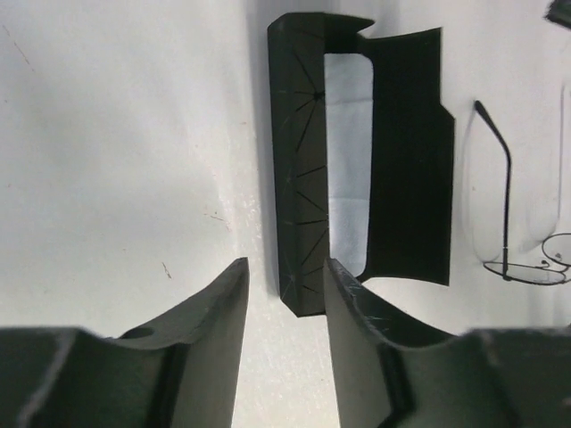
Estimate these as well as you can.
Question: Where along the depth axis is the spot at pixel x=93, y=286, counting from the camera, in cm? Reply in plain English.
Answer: 17.3 centimeters from the camera.

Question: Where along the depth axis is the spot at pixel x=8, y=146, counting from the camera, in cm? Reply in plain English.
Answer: 14.9 centimeters from the camera.

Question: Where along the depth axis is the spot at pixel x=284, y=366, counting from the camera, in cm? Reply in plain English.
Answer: 23.2 centimeters from the camera.

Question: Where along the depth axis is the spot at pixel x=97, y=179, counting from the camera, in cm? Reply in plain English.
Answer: 16.6 centimeters from the camera.

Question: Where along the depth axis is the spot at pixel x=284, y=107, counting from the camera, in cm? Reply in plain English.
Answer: 18.1 centimeters from the camera.

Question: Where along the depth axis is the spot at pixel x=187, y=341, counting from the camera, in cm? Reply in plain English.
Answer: 6.4 centimeters from the camera.

